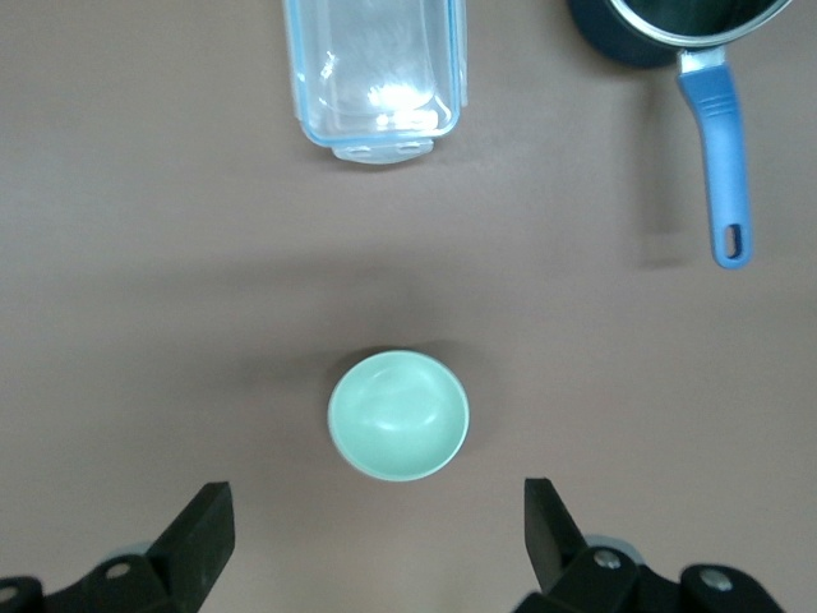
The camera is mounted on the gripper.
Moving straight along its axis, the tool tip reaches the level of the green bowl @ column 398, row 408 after 35.3 centimetres.
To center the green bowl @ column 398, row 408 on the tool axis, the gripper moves 0.1 centimetres to the right and 8.7 centimetres down.
